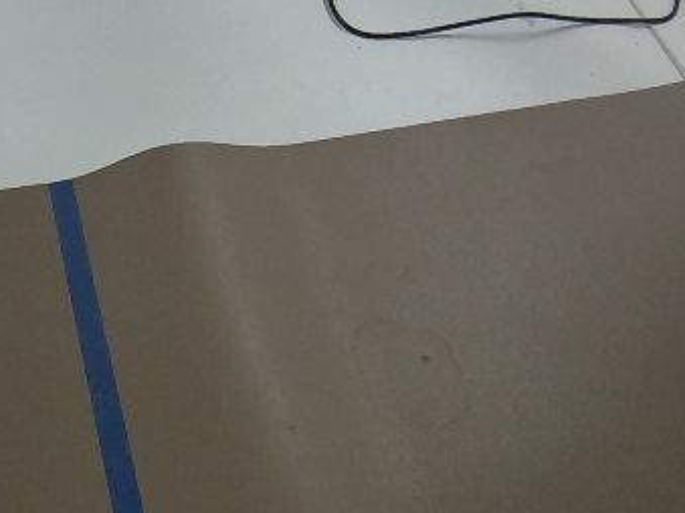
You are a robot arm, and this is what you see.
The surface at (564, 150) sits 0.435 m from the camera.
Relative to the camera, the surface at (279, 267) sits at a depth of 0.376 m.
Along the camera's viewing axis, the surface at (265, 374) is 0.346 m out.
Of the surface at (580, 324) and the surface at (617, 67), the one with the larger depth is the surface at (617, 67).
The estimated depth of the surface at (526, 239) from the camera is 0.401 m.
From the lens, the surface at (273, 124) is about 0.567 m away.
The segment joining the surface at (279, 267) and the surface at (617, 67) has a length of 0.354 m.
